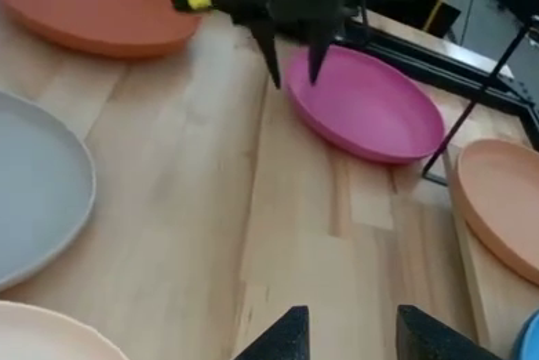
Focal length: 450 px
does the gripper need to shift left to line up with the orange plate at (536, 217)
no
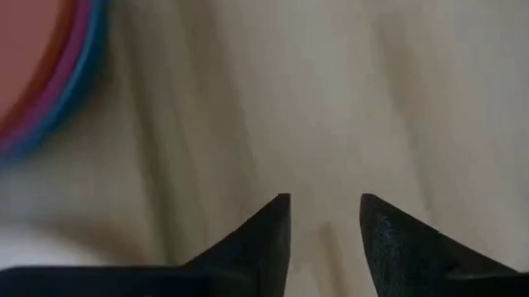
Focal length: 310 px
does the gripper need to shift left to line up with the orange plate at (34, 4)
yes
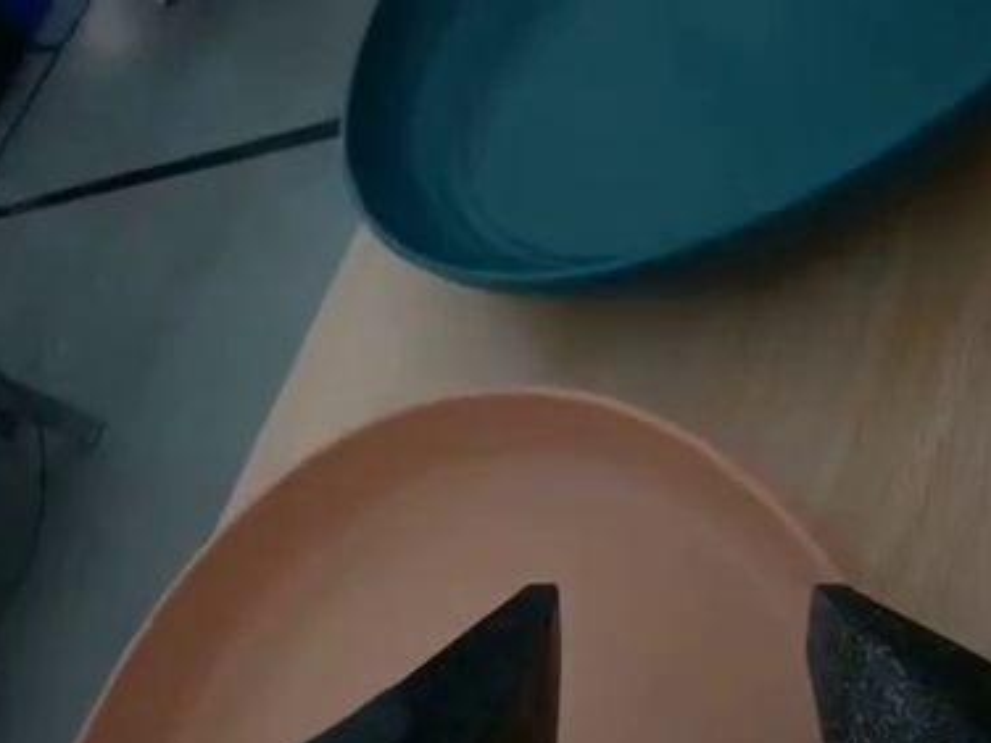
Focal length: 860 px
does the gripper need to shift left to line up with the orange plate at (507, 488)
yes
